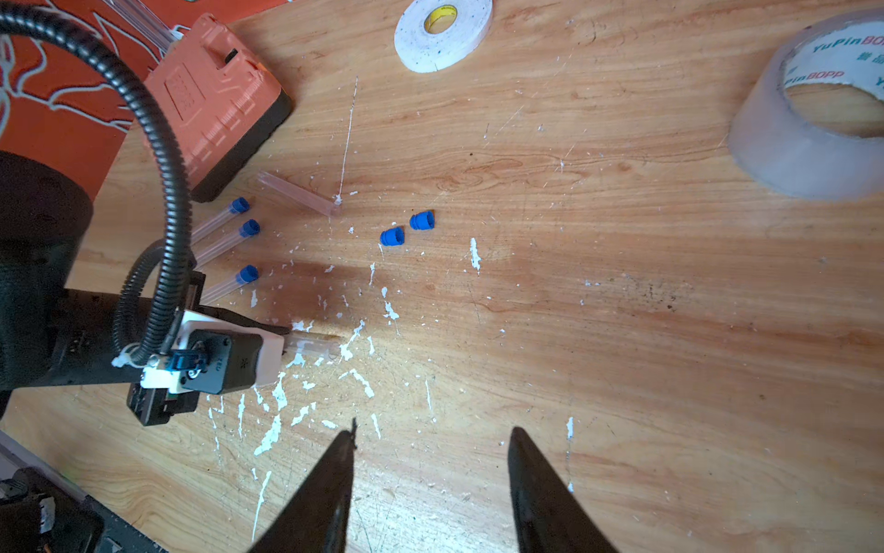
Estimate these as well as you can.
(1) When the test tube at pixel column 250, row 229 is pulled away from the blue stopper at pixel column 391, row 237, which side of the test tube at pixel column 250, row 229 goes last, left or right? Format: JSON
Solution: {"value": "right"}
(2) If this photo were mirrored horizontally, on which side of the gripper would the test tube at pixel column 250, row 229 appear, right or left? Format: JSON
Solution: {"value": "right"}
